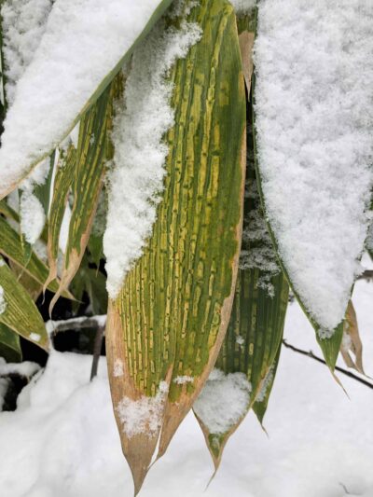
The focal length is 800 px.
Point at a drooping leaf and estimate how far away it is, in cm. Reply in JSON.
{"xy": [247, 326], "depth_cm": 39.3}
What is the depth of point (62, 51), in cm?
32.0
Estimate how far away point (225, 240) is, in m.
0.33
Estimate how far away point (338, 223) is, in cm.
30.5
